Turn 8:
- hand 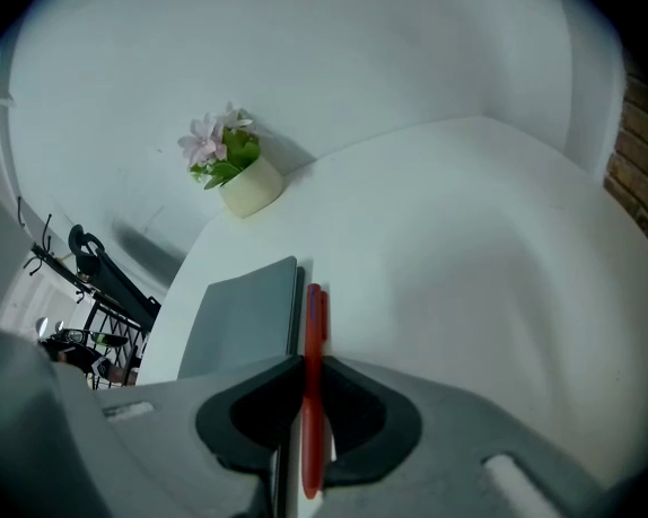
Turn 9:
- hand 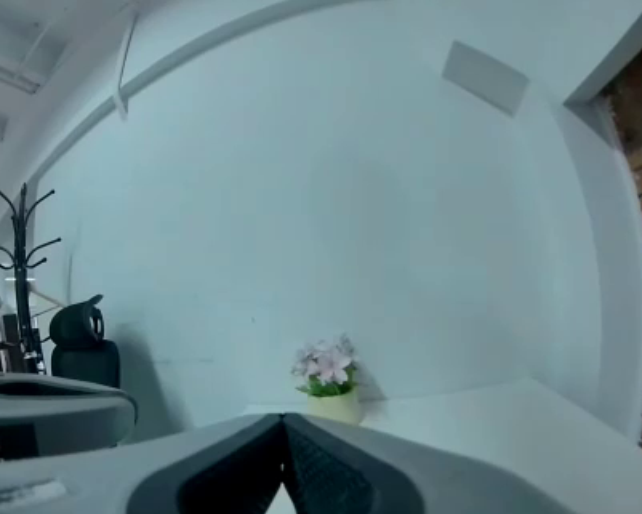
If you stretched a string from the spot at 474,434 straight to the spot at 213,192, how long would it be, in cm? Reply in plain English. From the spot at 474,434 to the spot at 213,192 it is 94.3 cm.
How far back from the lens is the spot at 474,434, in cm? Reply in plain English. From the look of it, the spot at 474,434 is 36.6 cm from the camera.
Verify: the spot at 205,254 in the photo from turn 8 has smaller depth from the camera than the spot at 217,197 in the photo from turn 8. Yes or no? Yes
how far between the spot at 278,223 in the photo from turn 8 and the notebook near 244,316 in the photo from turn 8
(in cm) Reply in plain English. Straight-line distance, the spot at 278,223 in the photo from turn 8 to the notebook near 244,316 in the photo from turn 8: 16.0 cm.
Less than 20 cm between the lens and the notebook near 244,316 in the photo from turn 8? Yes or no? Yes
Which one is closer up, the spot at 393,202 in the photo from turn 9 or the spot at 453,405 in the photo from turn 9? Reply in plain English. Comparing the spot at 393,202 in the photo from turn 9 with the spot at 453,405 in the photo from turn 9, the nearer to the camera is the spot at 453,405 in the photo from turn 9.
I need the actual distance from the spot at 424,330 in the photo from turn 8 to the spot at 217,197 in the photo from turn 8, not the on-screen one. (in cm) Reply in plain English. distance from the spot at 424,330 in the photo from turn 8 to the spot at 217,197 in the photo from turn 8 is roughly 56.6 cm
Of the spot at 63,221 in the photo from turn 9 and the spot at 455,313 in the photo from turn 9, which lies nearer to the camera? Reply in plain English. Between the spot at 63,221 in the photo from turn 9 and the spot at 455,313 in the photo from turn 9, the one that comes first in depth is the spot at 455,313 in the photo from turn 9.
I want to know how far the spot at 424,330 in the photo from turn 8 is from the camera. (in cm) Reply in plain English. The spot at 424,330 in the photo from turn 8 sits 9.6 cm from the camera.
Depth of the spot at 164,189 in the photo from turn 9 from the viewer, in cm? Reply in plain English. The spot at 164,189 in the photo from turn 9 has a depth from the camera of 79.3 cm.
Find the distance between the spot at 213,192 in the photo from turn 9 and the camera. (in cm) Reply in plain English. The camera sees the spot at 213,192 in the photo from turn 9 at a depth of 75.1 cm.
